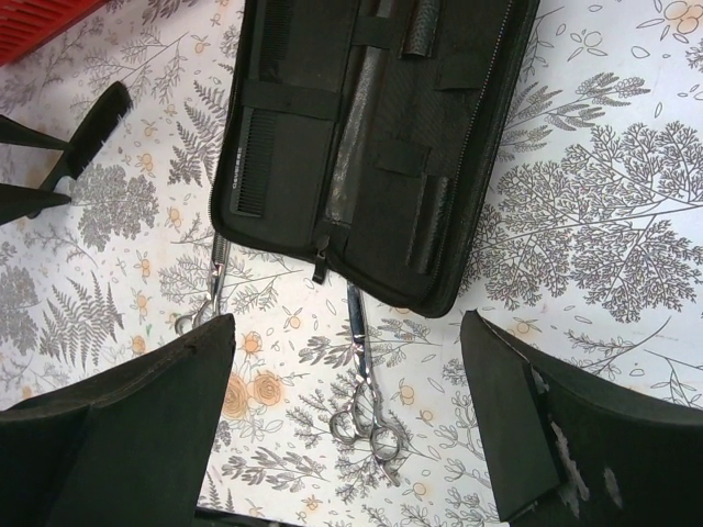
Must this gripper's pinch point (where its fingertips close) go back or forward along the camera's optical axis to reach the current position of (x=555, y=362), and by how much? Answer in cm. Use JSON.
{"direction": "back", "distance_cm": 5.0}

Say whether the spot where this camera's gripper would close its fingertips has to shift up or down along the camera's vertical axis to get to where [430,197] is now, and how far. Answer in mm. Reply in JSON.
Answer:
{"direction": "up", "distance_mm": 58}

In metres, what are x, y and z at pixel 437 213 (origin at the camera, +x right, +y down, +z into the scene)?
(0.046, -0.029, 0.230)

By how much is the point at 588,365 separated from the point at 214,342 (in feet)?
0.71

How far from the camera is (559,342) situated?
0.824ft

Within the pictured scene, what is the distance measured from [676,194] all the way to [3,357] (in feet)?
2.26

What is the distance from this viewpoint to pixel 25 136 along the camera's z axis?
0.38m

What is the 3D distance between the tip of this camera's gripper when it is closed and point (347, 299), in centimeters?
15.6

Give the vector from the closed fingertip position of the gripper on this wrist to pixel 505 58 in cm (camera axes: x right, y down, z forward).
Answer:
(7.5, -11.9, 5.6)

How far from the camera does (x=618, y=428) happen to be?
0.06 m

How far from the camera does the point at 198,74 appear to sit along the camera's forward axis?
0.35m

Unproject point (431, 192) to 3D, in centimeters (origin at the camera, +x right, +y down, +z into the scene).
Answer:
(4.3, -4.1, 23.6)

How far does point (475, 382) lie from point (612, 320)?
153 mm

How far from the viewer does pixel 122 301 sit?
0.42 metres

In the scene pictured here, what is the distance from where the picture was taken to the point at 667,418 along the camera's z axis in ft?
0.20

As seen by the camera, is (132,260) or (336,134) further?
(132,260)

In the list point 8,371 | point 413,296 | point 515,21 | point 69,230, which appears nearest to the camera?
point 515,21

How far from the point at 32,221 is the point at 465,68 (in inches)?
19.16

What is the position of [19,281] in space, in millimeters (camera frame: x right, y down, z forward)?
(-387, 16, 497)

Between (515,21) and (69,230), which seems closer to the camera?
(515,21)

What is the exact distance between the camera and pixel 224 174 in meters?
0.33

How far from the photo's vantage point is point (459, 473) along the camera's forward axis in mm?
285

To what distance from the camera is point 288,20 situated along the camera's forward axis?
0.973 feet

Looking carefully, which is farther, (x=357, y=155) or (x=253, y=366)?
(x=253, y=366)

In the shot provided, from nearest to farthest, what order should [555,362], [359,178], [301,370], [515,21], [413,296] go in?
[555,362], [515,21], [413,296], [359,178], [301,370]

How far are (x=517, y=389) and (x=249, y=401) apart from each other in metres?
0.30

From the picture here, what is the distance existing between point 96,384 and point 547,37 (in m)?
0.27
